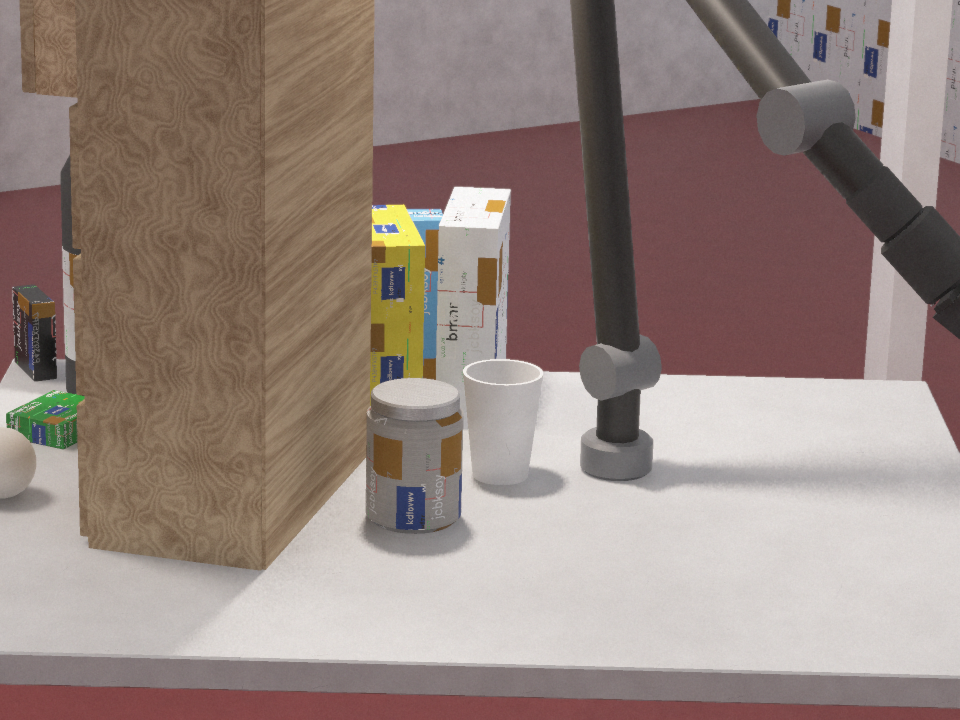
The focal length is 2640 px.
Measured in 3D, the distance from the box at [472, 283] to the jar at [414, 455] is 1.0 ft.
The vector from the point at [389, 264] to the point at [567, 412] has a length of 0.9 ft.
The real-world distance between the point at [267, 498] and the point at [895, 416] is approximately 2.5 ft.
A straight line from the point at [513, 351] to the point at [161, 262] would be 8.9 ft long.
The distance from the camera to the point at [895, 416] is 9.0 ft.
